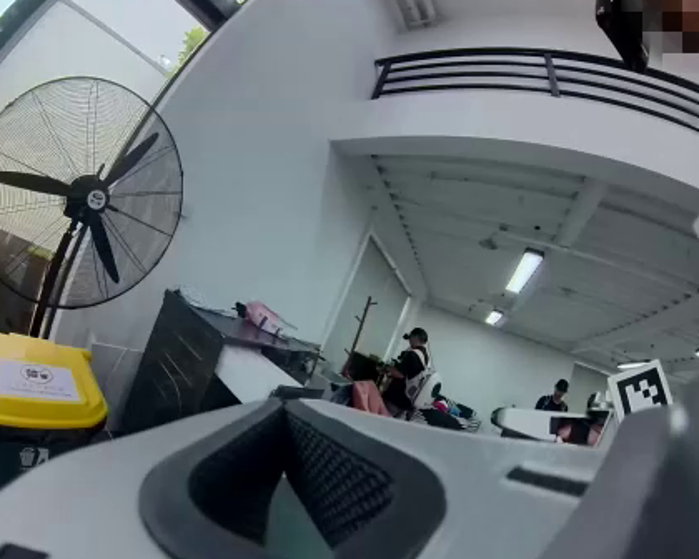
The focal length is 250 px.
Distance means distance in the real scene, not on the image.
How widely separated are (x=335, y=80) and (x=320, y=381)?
2.66 metres

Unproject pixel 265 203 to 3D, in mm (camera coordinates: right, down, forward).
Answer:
(-546, -516, 1571)

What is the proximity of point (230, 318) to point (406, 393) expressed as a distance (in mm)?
2471

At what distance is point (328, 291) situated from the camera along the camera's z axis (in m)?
2.62

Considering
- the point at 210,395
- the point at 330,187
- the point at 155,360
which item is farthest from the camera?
the point at 330,187

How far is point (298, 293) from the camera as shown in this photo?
2.16m

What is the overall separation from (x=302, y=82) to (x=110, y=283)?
1810mm

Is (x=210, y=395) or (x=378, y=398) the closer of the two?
(x=210, y=395)

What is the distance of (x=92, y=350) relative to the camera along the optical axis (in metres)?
0.66

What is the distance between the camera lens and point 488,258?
3567mm

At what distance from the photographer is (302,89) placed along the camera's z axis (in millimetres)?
1564

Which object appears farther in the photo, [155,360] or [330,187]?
[330,187]

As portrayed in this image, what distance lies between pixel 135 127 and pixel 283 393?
97.2cm

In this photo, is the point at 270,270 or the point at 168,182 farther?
the point at 270,270

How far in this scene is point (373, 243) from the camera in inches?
137.72

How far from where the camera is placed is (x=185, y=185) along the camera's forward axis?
1063mm

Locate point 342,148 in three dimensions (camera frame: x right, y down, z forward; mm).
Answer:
(-28, -1143, 2082)

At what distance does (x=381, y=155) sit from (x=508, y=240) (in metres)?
1.82

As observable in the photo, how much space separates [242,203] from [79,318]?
1.11m

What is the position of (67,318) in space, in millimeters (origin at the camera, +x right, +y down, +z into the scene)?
(-1219, 179, 659)

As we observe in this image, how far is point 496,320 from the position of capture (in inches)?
212.45

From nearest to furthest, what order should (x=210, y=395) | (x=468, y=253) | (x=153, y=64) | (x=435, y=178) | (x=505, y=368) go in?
(x=210, y=395)
(x=153, y=64)
(x=435, y=178)
(x=468, y=253)
(x=505, y=368)

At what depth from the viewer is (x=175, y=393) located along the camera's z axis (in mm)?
664
